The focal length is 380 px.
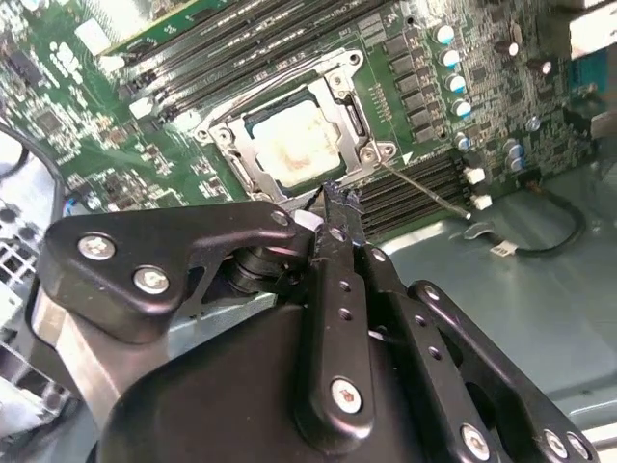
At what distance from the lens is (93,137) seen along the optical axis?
0.720 feet

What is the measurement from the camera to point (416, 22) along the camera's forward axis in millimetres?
190

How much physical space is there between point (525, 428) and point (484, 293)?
0.436 feet

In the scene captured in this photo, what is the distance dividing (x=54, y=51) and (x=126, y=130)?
0.050 metres

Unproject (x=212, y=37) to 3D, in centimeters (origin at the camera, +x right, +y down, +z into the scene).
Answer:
(-4.7, -9.6, 18.9)

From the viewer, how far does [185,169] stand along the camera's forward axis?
23.2cm

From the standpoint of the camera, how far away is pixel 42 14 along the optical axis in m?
0.185

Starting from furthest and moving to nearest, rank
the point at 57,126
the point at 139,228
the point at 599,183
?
the point at 57,126 > the point at 599,183 > the point at 139,228

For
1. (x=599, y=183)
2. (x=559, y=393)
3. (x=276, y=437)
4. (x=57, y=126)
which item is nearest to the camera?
(x=276, y=437)

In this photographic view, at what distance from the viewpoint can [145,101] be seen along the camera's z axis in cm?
19.3

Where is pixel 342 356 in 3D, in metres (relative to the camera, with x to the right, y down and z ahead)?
(0.007, 0.023, 0.070)

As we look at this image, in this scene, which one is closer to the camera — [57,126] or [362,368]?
[362,368]

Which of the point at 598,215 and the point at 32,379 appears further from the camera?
the point at 32,379

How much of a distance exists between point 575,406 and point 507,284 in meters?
0.068

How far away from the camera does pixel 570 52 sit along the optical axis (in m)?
0.173

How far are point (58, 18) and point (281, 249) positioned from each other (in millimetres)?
177

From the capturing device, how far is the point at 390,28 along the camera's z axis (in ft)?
0.626

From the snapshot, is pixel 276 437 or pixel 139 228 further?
pixel 139 228

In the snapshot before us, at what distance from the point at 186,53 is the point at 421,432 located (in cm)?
19.5

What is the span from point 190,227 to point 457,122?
0.183m

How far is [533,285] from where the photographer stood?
0.634 feet

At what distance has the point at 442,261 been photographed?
0.771ft

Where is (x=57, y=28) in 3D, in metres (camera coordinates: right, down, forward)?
(-0.124, -0.100, 0.188)
